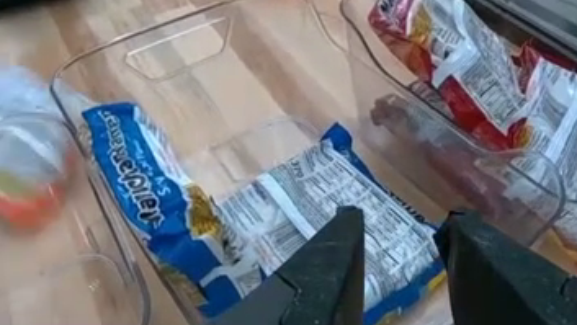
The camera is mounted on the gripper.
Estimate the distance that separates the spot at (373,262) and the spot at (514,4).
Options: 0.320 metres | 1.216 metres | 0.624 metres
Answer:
0.320 metres
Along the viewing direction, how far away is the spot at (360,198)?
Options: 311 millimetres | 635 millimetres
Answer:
311 millimetres
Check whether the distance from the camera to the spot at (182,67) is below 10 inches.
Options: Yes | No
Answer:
No
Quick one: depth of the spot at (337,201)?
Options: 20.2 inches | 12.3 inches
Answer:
12.3 inches
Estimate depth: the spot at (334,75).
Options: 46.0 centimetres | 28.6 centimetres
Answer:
46.0 centimetres
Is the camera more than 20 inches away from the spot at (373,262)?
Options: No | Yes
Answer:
No
